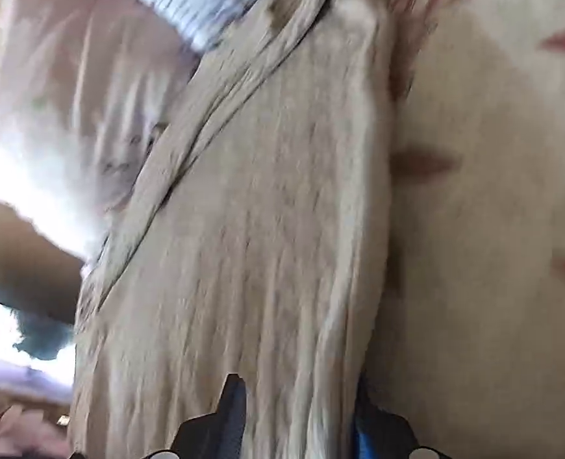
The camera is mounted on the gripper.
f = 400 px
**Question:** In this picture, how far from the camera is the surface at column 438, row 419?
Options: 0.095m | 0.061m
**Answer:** 0.095m

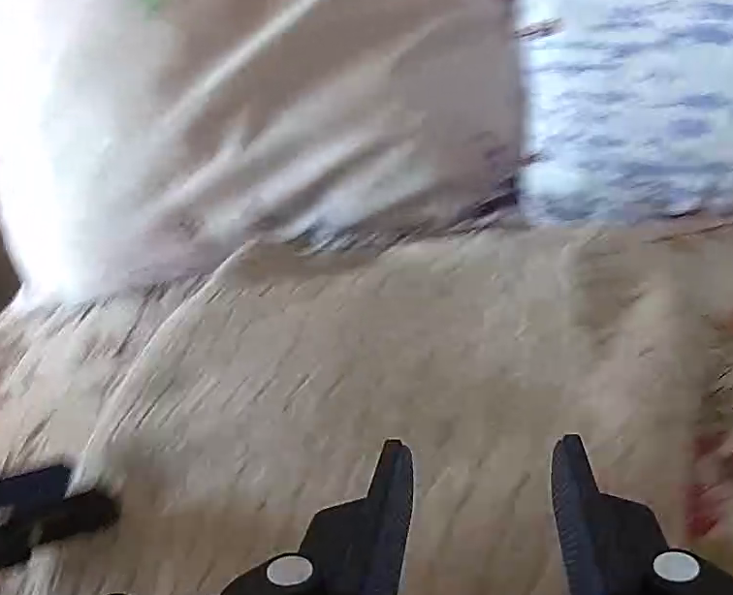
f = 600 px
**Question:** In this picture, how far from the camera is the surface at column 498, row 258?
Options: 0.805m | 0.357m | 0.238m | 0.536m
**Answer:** 0.238m

